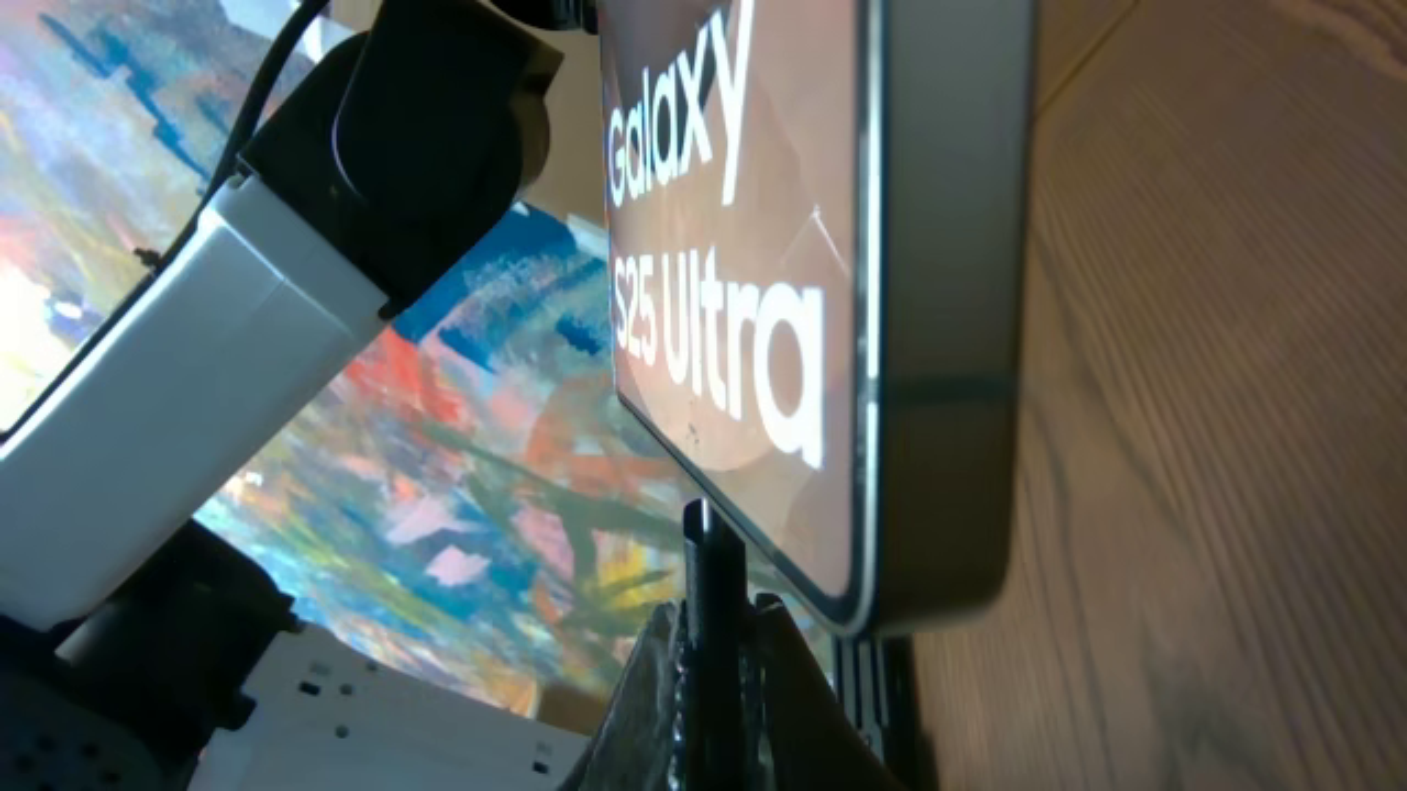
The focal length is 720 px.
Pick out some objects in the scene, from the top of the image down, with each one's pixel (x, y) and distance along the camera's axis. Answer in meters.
- smartphone: [816, 207]; 0.037 m
- colorful abstract painting: [473, 506]; 1.180 m

